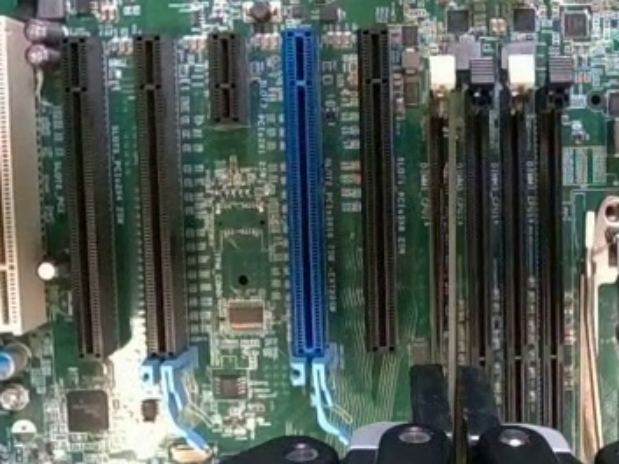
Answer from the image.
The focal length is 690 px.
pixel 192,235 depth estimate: 0.203m
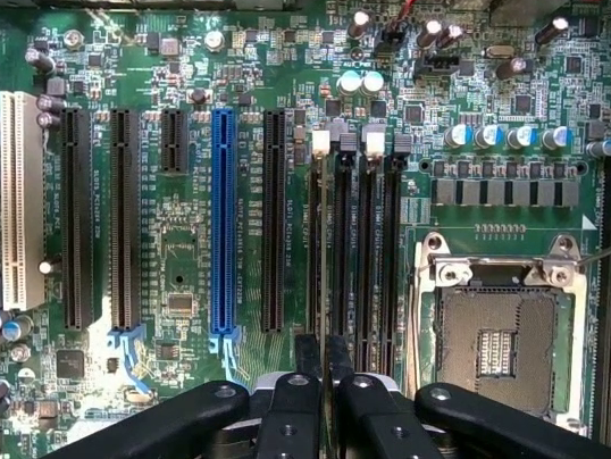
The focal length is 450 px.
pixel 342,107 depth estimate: 0.185m
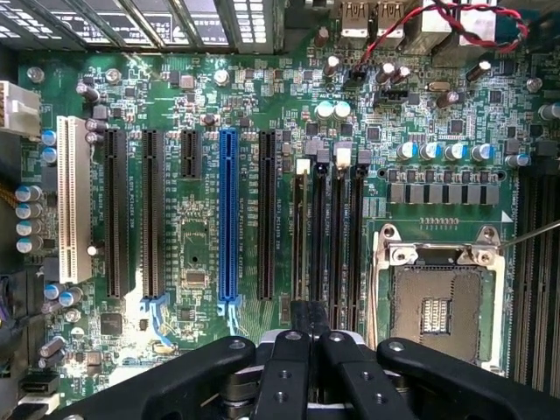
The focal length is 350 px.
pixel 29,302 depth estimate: 0.177m
